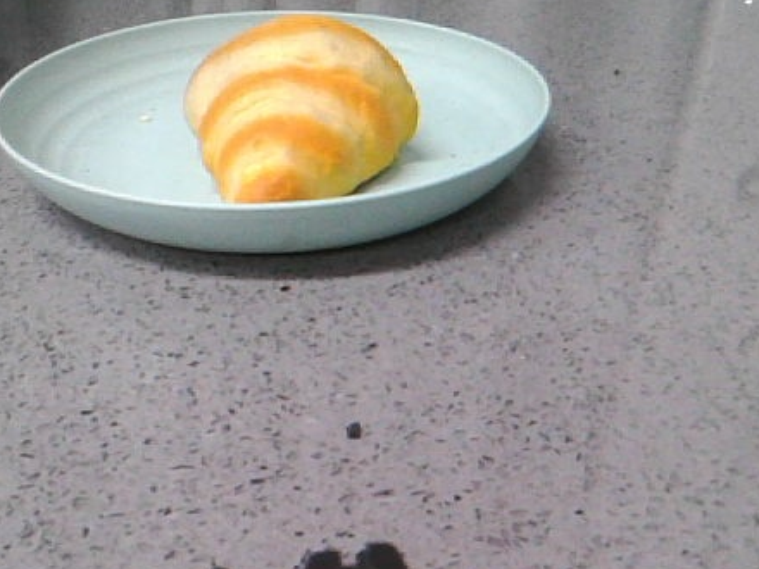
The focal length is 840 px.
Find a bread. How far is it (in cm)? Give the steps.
Pixel: (302, 106)
Opposite edges: (200, 148), (403, 72)
Size in the image = sqrt((403 - 200)**2 + (148 - 72)**2) = 217 px
Actual size ~ 7.7 cm
Distance from the camera = focal length * actual size / size in the image = 840 * 7.7 / 217 = 29.8 cm
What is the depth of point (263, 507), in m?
0.183
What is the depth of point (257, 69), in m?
0.286
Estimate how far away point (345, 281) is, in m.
0.259
